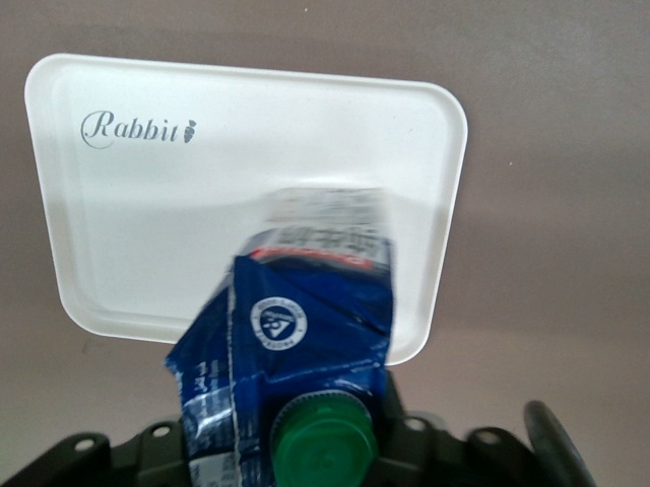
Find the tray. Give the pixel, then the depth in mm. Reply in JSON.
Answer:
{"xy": [152, 203], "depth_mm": 300}

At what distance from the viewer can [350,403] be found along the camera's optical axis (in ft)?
0.367

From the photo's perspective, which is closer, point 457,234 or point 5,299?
point 457,234

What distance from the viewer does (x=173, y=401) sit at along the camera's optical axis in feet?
1.204

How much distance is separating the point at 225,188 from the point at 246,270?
0.174 metres

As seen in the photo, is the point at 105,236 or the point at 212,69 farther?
the point at 105,236

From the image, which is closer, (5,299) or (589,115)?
(589,115)

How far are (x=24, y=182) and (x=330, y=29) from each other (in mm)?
260

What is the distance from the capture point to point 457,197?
11.37 inches

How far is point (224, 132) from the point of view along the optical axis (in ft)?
0.915

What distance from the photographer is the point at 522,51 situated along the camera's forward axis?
0.254 metres

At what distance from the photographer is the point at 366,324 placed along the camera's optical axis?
0.403ft

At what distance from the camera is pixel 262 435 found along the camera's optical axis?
0.365ft

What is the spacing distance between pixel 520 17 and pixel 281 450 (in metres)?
0.280

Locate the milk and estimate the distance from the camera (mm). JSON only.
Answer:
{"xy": [295, 325], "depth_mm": 119}

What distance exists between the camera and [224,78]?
0.267m

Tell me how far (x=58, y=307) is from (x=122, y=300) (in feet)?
0.207

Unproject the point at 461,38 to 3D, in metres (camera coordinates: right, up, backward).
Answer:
(0.087, 0.135, -0.254)

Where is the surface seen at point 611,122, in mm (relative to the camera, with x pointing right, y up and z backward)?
(193, 84, -264)
